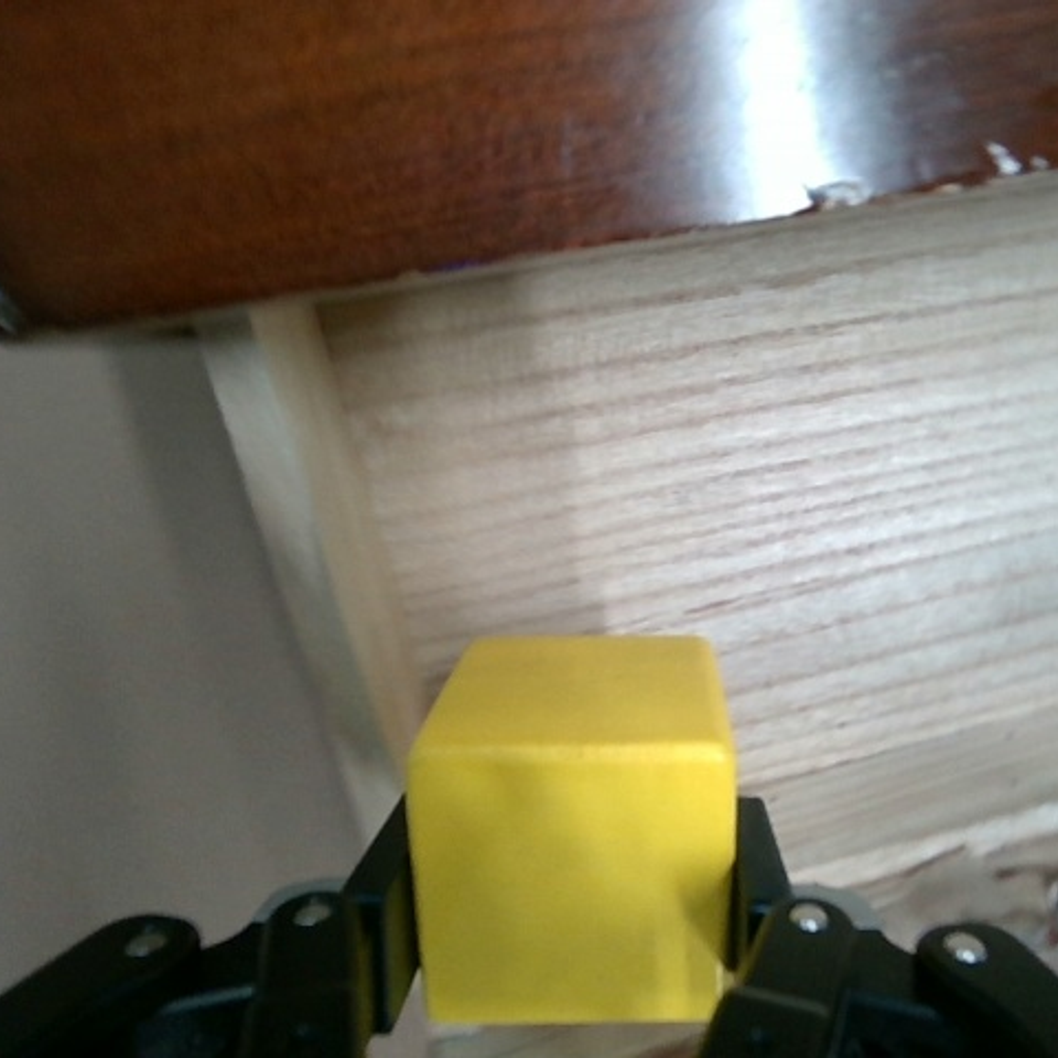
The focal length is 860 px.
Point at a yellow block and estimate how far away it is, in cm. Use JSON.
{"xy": [574, 761], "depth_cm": 12.7}
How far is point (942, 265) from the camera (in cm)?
21.6
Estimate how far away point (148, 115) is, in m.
0.10
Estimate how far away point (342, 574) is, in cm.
17.0
